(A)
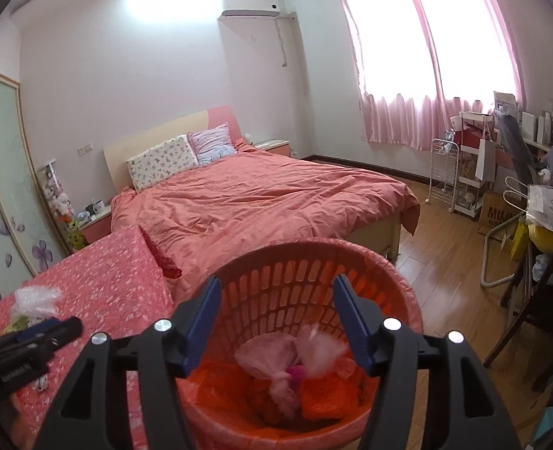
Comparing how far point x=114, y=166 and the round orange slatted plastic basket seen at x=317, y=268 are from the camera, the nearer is the round orange slatted plastic basket seen at x=317, y=268.
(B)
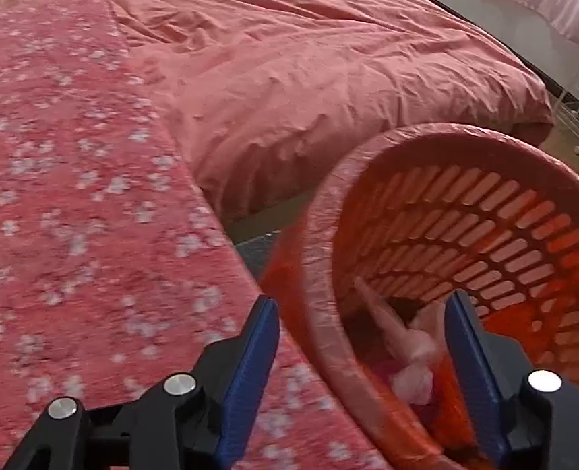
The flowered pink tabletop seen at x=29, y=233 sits 0.6 feet from the camera.
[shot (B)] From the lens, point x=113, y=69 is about 0.9 feet away.
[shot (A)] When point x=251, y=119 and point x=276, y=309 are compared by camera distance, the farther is point x=251, y=119.
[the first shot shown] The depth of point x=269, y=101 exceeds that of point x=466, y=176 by 4.4 feet.
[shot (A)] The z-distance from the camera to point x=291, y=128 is 9.9 feet.
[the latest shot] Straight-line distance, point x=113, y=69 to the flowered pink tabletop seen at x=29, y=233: 0.5 feet.
